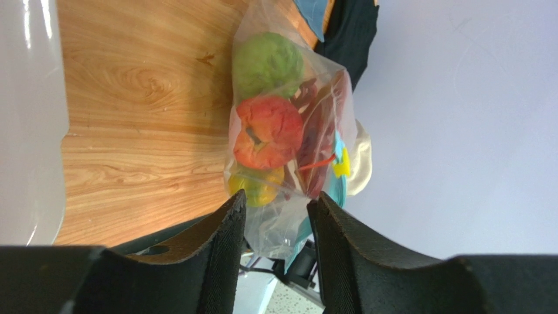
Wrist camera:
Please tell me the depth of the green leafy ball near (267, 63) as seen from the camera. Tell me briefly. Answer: In this image, the depth of the green leafy ball near (267, 63) is roughly 23.1 cm.
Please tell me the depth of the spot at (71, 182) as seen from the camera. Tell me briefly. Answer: In this image, the depth of the spot at (71, 182) is roughly 21.9 cm.
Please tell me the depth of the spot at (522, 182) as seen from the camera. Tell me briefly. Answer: In this image, the depth of the spot at (522, 182) is roughly 63.9 cm.
